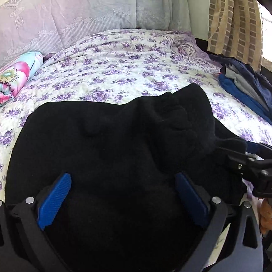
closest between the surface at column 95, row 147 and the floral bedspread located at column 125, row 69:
The surface at column 95, row 147
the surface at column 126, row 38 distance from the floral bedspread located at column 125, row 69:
32 cm
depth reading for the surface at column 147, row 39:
56 cm
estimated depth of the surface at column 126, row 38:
54 cm
